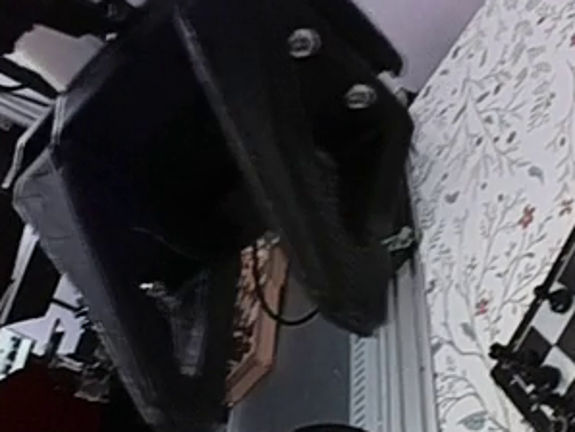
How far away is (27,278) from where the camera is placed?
1.126 meters

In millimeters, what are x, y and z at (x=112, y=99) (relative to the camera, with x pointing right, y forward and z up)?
(-42, 153, 28)

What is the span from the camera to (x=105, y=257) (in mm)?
141

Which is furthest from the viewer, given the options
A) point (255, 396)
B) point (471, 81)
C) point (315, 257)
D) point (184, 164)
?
point (255, 396)

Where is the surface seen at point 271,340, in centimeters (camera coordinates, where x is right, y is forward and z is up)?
(-2.4, 93.3, -17.8)

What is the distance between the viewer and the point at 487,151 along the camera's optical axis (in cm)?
58.1

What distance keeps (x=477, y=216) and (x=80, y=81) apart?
444mm

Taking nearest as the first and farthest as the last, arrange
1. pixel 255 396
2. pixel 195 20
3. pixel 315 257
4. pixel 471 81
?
pixel 315 257
pixel 195 20
pixel 471 81
pixel 255 396

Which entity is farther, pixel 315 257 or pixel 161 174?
pixel 161 174

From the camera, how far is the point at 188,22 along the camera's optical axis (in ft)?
0.451

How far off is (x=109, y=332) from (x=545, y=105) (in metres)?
0.470

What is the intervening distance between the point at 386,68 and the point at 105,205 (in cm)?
8.2

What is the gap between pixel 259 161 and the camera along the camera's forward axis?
0.398 ft

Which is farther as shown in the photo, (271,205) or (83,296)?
(83,296)

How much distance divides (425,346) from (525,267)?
126 mm

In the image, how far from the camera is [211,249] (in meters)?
0.181

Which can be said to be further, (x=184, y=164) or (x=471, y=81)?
(x=471, y=81)

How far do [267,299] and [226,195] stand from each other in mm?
819

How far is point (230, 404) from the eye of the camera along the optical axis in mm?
998

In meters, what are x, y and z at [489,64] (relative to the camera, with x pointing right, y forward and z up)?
(0.209, 0.649, 0.156)

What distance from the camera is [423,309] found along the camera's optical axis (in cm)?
57.3

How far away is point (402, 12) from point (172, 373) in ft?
2.485

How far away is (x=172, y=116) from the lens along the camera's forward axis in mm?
162
